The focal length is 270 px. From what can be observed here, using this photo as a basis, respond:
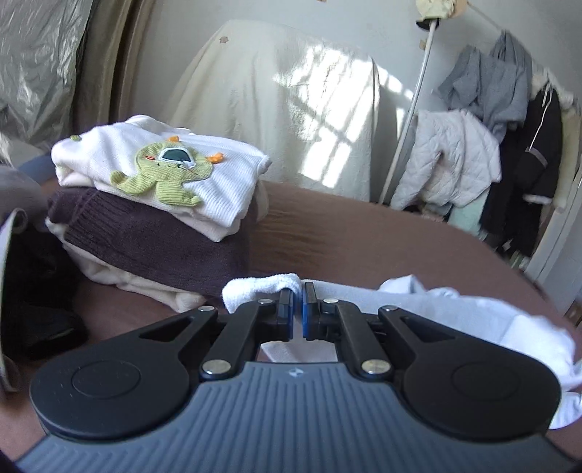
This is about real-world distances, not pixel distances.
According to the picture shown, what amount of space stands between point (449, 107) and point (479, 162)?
358 millimetres

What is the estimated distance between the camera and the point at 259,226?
0.52m

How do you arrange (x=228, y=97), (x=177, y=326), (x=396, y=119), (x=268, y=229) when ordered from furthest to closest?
(x=396, y=119), (x=228, y=97), (x=268, y=229), (x=177, y=326)

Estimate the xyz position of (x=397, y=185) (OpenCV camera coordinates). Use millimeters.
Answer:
(536, -282, 1321)

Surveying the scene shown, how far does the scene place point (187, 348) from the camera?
0.07 metres

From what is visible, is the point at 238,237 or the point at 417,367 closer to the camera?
the point at 417,367

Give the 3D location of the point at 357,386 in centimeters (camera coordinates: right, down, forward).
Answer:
(1.5, 3.5, 5.7)

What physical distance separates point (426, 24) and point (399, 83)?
0.45 meters

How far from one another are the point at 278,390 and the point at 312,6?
5.416ft

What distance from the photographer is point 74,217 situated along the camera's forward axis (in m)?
0.23

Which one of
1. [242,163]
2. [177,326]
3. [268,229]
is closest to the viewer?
[177,326]

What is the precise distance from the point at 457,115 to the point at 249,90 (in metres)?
1.06

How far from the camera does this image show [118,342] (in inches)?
2.54

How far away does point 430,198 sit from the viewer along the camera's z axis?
1.24 metres

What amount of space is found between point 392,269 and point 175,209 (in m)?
0.41

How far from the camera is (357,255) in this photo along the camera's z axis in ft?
1.71

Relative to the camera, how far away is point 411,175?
1.20 metres

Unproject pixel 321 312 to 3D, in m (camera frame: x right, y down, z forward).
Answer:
(0.012, 0.031, 0.111)

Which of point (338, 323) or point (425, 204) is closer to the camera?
point (338, 323)

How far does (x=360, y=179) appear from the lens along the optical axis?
109.0 cm

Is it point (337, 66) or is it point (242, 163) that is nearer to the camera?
point (242, 163)

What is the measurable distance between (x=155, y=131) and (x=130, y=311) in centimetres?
26.5

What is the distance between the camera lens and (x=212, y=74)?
35.35 inches
